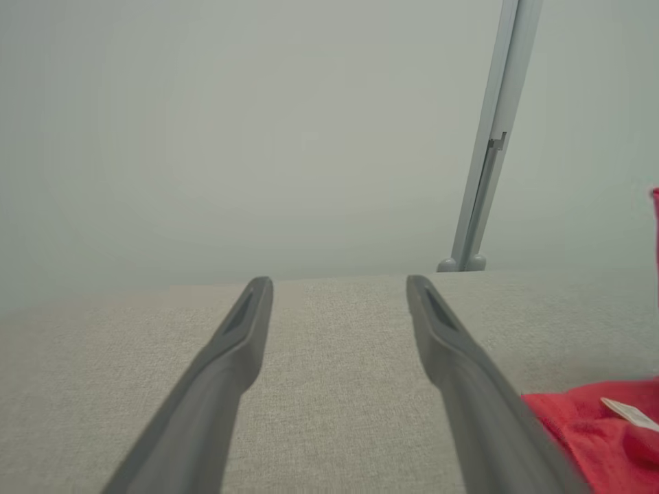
**Question:** Taking 20 centimeters as the threshold, is the spot at pixel (13, 30) beyond it from the camera? Answer in JSON.
**Answer:** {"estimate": true}

**Question:** Out of the spot at pixel (183, 198) and the spot at pixel (150, 61), which one is the farther away? Answer in JSON.
**Answer:** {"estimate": "spot at pixel (183, 198)"}

**Question:** camera to the spot at pixel (537, 190) distance pls
I need it in cm. Round it. Answer in JSON.
**Answer:** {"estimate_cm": 68}

**Question:** What's the depth of the spot at pixel (327, 112) in this frame (cm)? Round it. Answer in JSON.
**Answer:** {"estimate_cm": 56}

**Question:** Let me know whether the spot at pixel (102, 418) is farther from the camera than 16 centimeters. Answer in JSON.
**Answer:** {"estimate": true}

**Question:** Would you say the spot at pixel (12, 265) sits under 28 centimeters away from the camera? Answer in JSON.
**Answer:** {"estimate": false}

**Question:** Measure how far the spot at pixel (327, 112) and the spot at pixel (183, 198) are from each other. I need it in cm. Round it. Answer in JSON.
**Answer:** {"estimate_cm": 28}

